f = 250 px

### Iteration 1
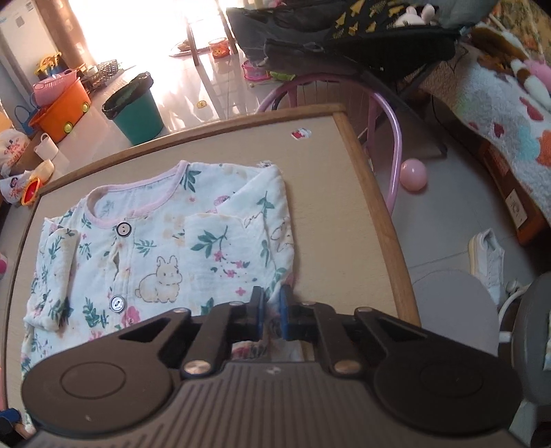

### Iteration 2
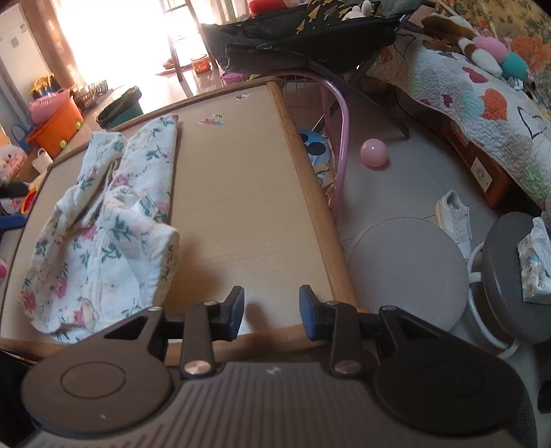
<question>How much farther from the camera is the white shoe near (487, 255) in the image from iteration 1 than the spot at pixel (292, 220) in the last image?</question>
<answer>313 mm</answer>
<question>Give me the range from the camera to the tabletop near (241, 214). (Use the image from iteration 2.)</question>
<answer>227 mm</answer>
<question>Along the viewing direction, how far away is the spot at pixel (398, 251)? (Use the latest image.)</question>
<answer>485 mm</answer>
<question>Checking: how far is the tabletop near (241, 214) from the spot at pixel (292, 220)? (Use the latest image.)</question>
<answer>47 mm</answer>
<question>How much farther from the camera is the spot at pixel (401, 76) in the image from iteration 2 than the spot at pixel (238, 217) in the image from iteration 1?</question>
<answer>571 mm</answer>
